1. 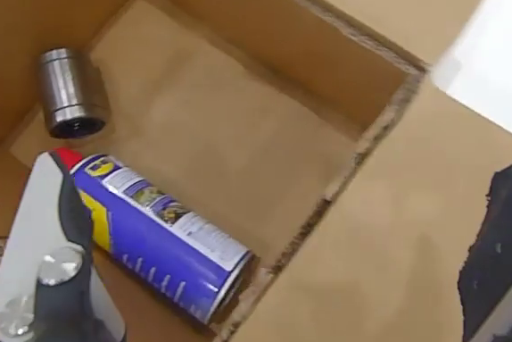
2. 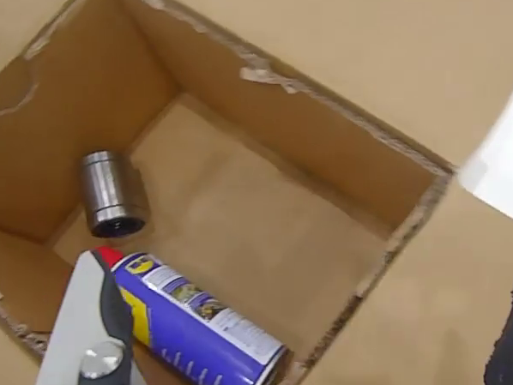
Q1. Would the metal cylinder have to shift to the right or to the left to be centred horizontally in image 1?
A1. Right.

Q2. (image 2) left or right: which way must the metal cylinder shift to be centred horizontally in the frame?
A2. Right.

